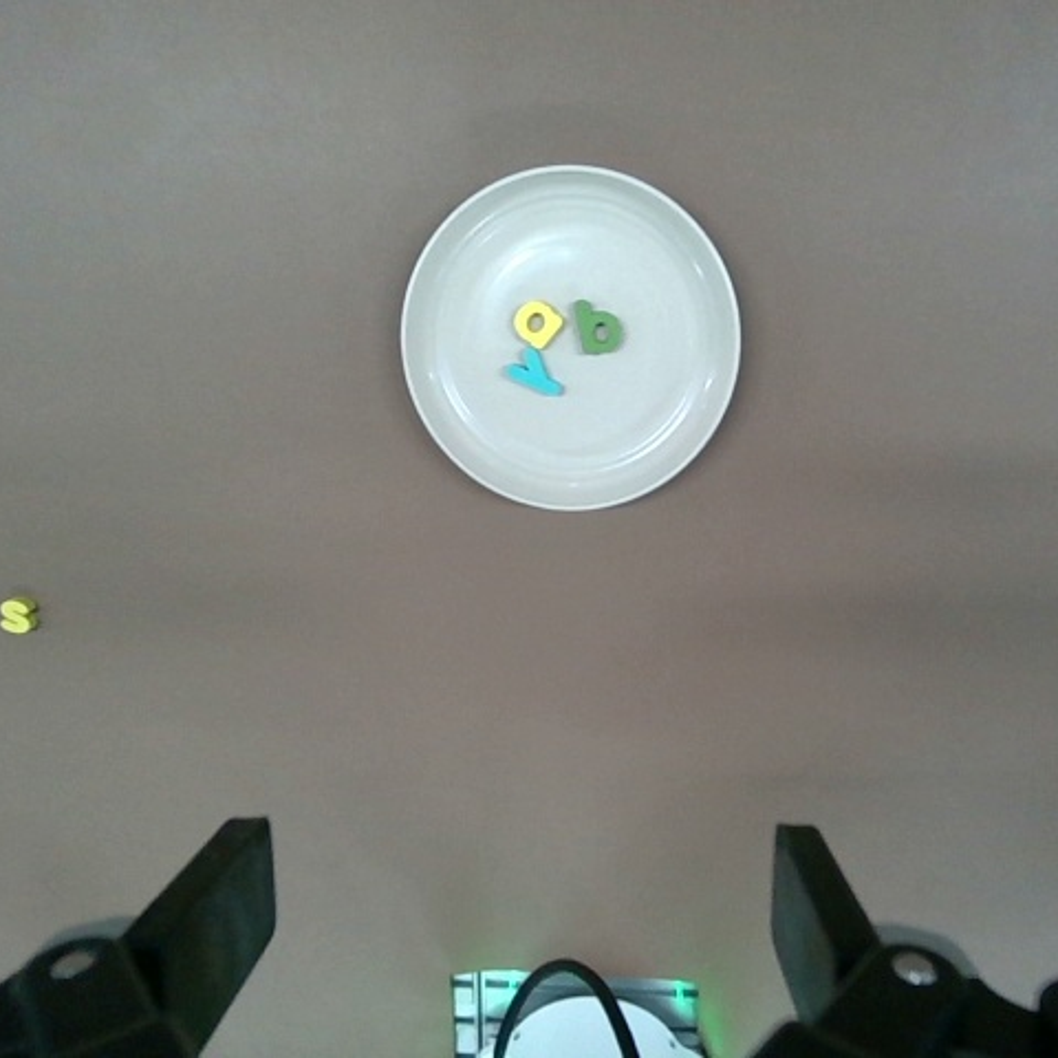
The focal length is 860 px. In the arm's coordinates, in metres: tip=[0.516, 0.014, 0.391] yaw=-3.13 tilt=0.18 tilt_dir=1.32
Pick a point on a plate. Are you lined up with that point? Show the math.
Plate: at (578, 419)
Spot straight below the gripper: (592, 450)
Error right in the image ≈ -0.009 m
Error up in the image ≈ 0.019 m
Image right, in the arm's axes = (cos(yaw), sin(yaw)) = (cos(-3.13), sin(-3.13)) = (-1.000, -0.012)
Image up, in the arm's axes = (-sin(yaw), cos(yaw)) = (0.012, -1.000)
Move = error right × image right + error up × image up = -0.009 × (-1.000, -0.012) + 0.019 × (0.012, -1.000) = (0.009, -0.019) m
Goal = tip + move = (0.516, 0.014) + (0.009, -0.019) = (0.525, -0.005) m
Length of the move = √(0.009² + (-0.019)²) = 0.021 m
Lined up (within 0.02 m)? 0.021 ≥ 0.02, so no
